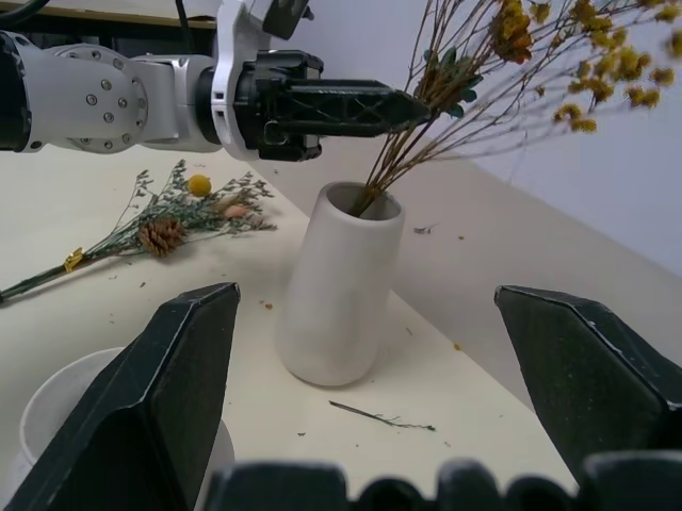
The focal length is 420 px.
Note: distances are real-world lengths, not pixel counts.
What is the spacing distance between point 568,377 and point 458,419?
258 millimetres

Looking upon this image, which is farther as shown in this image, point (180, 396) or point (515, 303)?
point (515, 303)

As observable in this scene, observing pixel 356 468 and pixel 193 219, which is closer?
pixel 356 468

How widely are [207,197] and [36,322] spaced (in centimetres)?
20.2

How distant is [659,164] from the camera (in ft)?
1.815

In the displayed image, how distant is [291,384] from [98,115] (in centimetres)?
21.0

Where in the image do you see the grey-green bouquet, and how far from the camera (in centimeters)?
(161, 233), 37.2 centimeters

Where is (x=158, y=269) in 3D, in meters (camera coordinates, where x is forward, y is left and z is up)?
(0.374, 0.160, -0.015)

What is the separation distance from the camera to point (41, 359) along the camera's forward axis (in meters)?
0.278

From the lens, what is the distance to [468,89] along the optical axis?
23.2 centimetres

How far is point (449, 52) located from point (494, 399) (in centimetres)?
25.6

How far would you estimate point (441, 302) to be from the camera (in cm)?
42.0

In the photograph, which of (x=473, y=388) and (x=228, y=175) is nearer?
(x=473, y=388)

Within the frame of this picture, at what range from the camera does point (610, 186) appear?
60.9cm

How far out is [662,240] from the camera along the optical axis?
22.58 inches

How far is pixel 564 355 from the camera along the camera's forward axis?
3.04 inches

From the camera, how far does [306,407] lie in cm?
29.2

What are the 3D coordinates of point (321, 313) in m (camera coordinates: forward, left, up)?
(0.274, 0.011, -0.039)
